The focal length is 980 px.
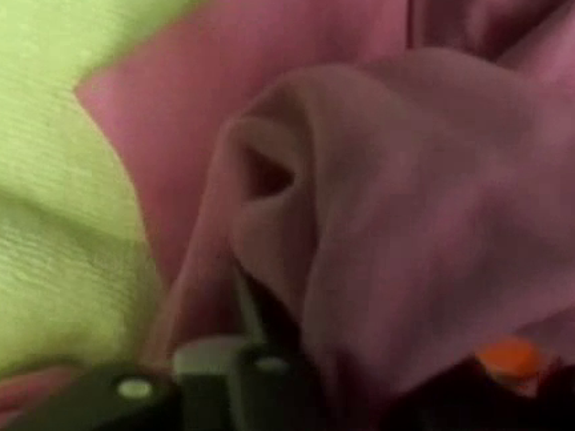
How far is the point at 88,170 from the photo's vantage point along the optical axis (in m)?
0.22

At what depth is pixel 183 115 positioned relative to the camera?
0.21 m

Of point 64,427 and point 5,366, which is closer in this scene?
point 64,427

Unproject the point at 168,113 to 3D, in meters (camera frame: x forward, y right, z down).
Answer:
(0.208, -0.026, -0.022)

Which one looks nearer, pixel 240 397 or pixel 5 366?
pixel 240 397

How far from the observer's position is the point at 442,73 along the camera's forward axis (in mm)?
169

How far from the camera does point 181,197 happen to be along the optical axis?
0.21 meters

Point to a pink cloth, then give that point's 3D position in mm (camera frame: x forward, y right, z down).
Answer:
(527, 197), at (141, 32, -3)

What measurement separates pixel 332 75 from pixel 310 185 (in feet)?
0.07

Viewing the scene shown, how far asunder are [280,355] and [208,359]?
18 mm

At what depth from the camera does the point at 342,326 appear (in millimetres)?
134

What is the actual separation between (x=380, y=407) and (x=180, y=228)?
0.10m

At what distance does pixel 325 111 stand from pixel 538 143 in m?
0.03

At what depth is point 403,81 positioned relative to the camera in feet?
0.55

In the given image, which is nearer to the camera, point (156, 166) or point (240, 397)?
point (240, 397)

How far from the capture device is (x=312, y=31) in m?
0.21

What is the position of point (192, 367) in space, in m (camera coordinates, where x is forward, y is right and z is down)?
(0.144, -0.014, 0.022)

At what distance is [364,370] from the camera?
0.438 ft
